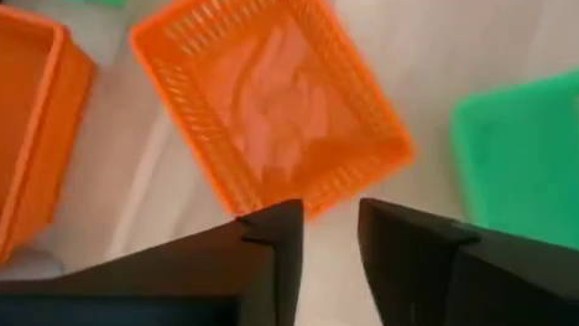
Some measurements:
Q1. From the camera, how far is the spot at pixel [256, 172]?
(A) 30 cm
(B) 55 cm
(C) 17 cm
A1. (A)

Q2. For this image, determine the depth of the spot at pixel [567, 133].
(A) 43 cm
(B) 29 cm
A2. (B)

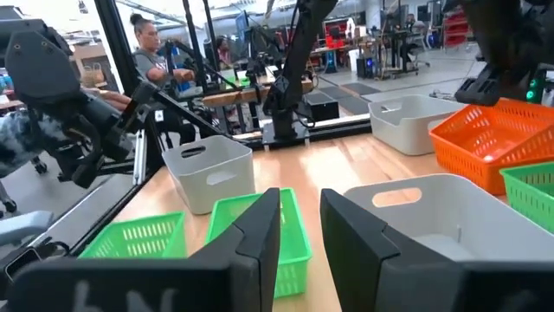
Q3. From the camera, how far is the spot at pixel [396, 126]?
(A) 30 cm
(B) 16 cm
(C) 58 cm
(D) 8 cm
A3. (C)

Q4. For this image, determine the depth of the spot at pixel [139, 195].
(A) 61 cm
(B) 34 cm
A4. (A)

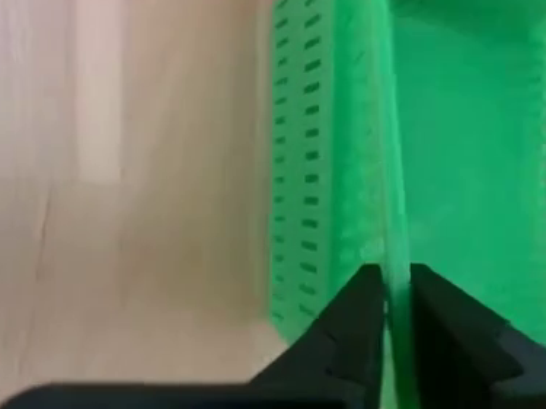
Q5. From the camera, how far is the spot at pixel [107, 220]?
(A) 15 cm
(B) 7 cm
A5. (A)

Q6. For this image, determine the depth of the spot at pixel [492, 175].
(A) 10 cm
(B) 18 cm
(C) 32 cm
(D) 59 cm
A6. (B)

